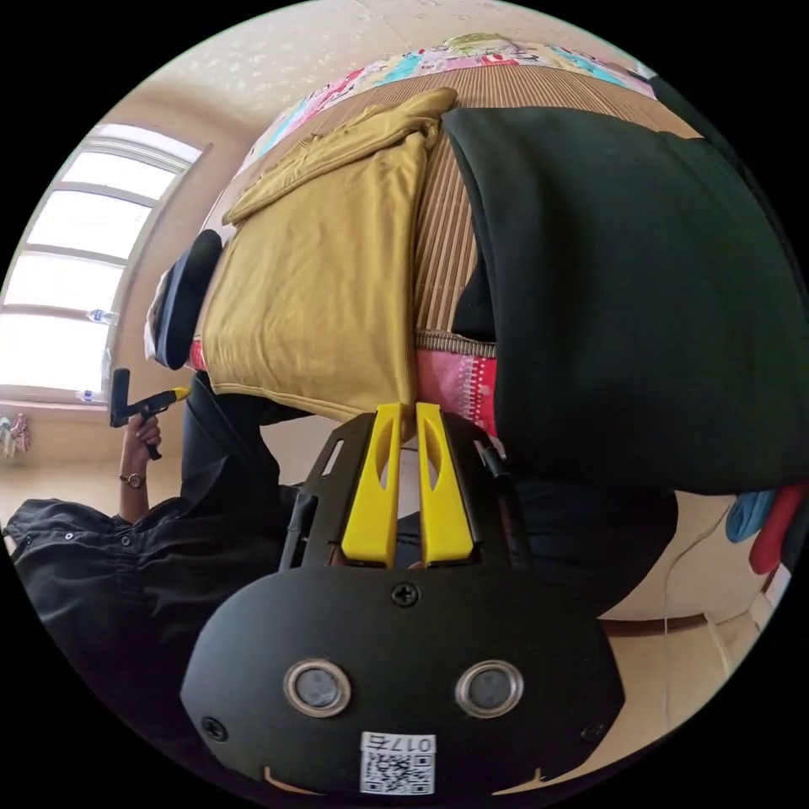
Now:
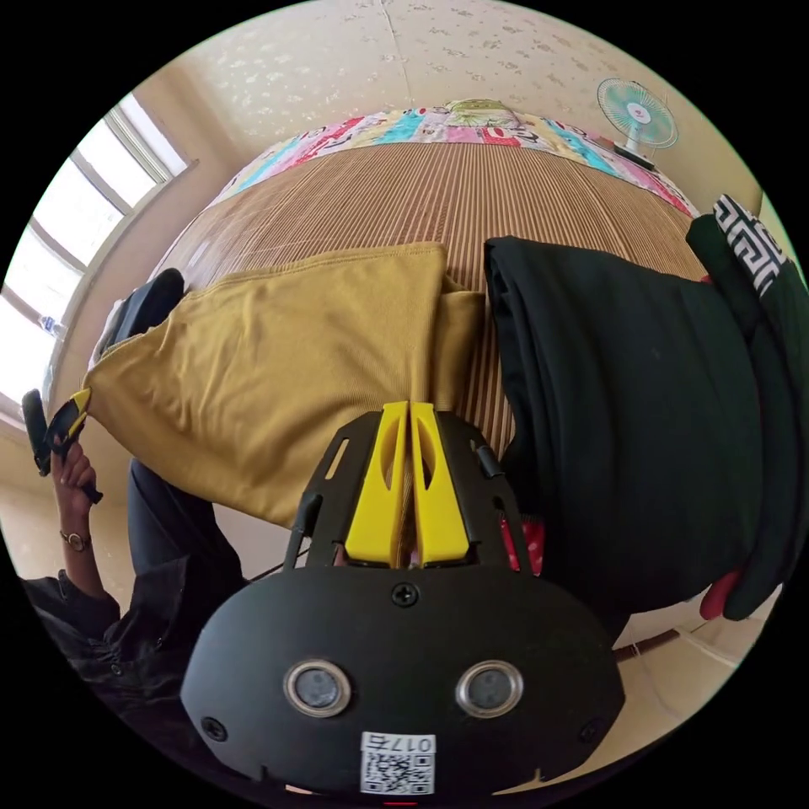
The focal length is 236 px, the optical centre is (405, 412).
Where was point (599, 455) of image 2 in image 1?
[529, 247]
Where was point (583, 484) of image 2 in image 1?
[512, 278]
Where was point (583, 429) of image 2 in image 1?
[509, 229]
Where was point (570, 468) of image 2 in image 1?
[497, 267]
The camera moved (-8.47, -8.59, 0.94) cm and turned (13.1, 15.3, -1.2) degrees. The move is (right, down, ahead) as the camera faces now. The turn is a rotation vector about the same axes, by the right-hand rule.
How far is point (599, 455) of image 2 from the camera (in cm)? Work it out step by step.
Same point in image 1: (529, 247)
Lens distortion: too large to triangulate
Estimated depth ~ 11.7 cm
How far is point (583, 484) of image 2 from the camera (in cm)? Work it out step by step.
Same point in image 1: (512, 278)
Lens distortion: too large to triangulate
Estimated depth ~ 11.8 cm
